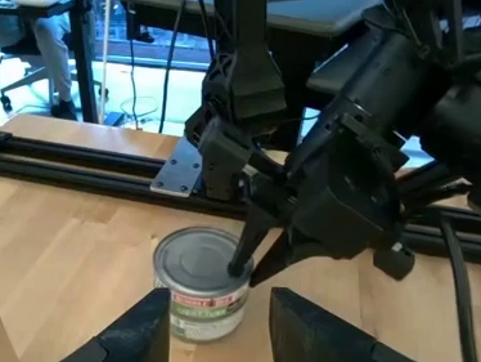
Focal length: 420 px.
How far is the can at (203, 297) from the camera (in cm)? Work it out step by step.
Actual size ≈ 9.6 cm
Opposite edges: (203, 227), (203, 342)
Size in the image = 342 - 227 = 115 px
Distance = focal length · actual size / size in the image = 420 · 9.6 / 115 = 35.1 cm
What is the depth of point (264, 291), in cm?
40.3
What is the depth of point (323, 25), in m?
0.634
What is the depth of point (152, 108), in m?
2.393
